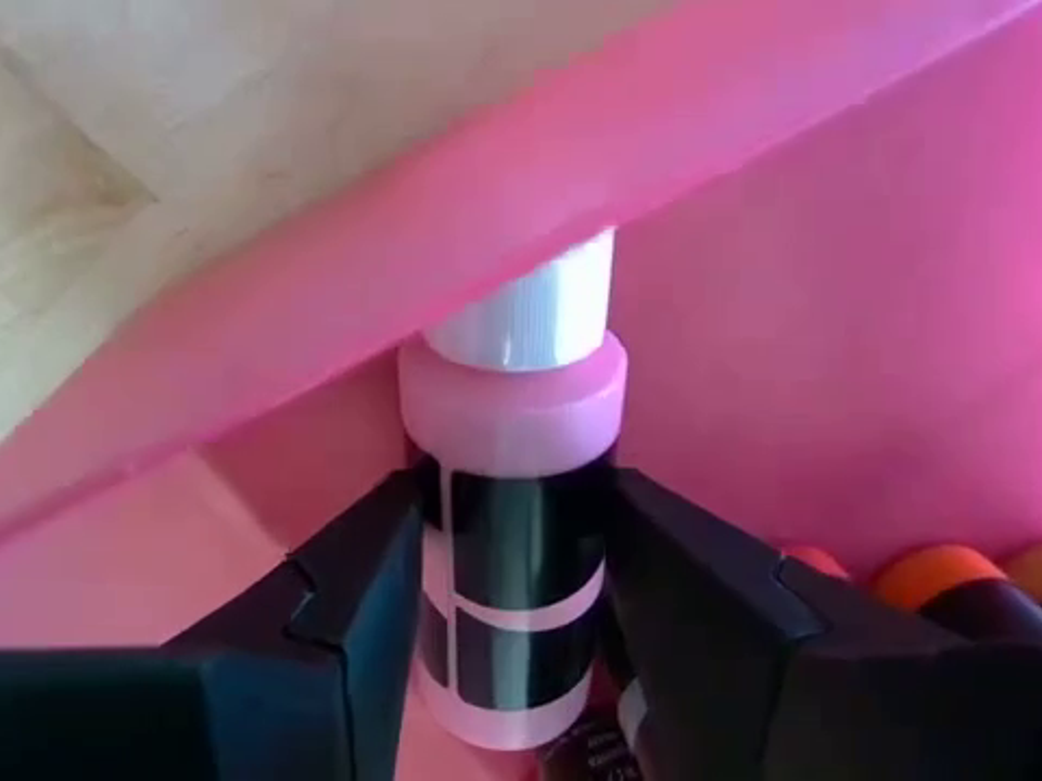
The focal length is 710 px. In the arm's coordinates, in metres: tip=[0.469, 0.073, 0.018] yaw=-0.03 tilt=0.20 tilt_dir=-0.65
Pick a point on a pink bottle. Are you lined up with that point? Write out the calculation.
Pink bottle: pixel (515, 532)
Going straight down, the gripper lands at: (528, 506)
Offset right in the image ≈ -0.006 m
Offset up in the image ≈ 0.005 m (measured parallel to the ground, though from here the point appears below the landing spot)
Image right, in the arm's axes = (cos(yaw), sin(yaw)) = (cos(-0.03), sin(-0.03)) = (1.000, -0.030)
Image up, in the arm's axes = (-sin(yaw), cos(yaw)) = (0.030, 1.000)
Move = offset right × image right + offset up × image up = -0.006 × (1.000, -0.030) + 0.005 × (0.030, 1.000) = (-0.006, 0.005) m
New position = tip + move = (0.469, 0.073) + (-0.006, 0.005) = (0.463, 0.078) m
Length of the move = √((-0.006)² + 0.005²) = 0.008 m
Lined up (within 0.02 m)? 0.008 < 0.02, so yes
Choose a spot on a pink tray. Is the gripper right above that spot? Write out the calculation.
Pink tray: pixel (897, 283)
Going straight down, the gripper lands at: (528, 506)
Offset right in the image ≈ 0.073 m
Offset up in the image ≈ 0.025 m
Image right, in the arm's axes = (cos(yaw), sin(yaw)) = (cos(-0.03), sin(-0.03)) = (1.000, -0.030)
Image up, in the arm's axes = (-sin(yaw), cos(yaw)) = (0.030, 1.000)
Move = offset right × image right + offset up × image up = 0.073 × (1.000, -0.030) + 0.025 × (0.030, 1.000) = (0.074, 0.023) m
New position = tip + move = (0.469, 0.073) + (0.074, 0.023) = (0.543, 0.096) m
Length of the move = √(0.074² + 0.023²) = 0.077 m
Lined up (within 0.02 m)? 0.077 ≥ 0.02, so no
